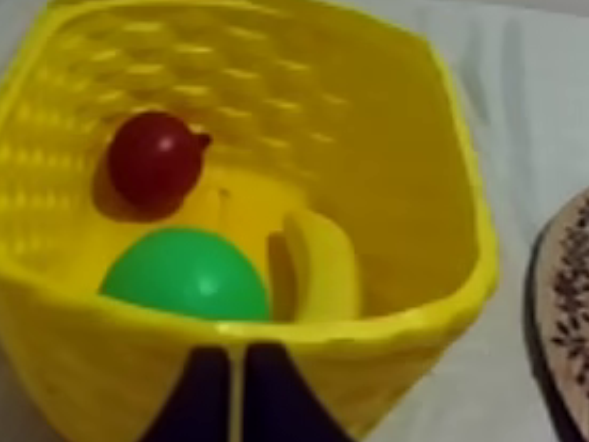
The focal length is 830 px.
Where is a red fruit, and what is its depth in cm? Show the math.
Pixel: (154, 148)
Edges: (129, 201), (179, 119)
Size in the image = sqrt((179 - 129)^2 + (201 - 119)^2) = 96 px
Physical size ≈ 4.6 cm
Depth = focal length * physical size / size in the image = 830 * 4.6 / 96 = 39.8 cm
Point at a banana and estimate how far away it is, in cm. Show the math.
Pixel: (319, 244)
Edges: (294, 268), (356, 261)
Size in the image = sqrt((356 - 294)^2 + (268 - 261)^2) = 62 px
Physical size ≈ 2.8 cm
Depth = focal length * physical size / size in the image = 830 * 2.8 / 62 = 37.5 cm
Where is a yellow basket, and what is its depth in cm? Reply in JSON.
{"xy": [314, 88], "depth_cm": 41.6}
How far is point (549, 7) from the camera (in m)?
0.650
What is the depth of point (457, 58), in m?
0.578
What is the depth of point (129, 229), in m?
0.402
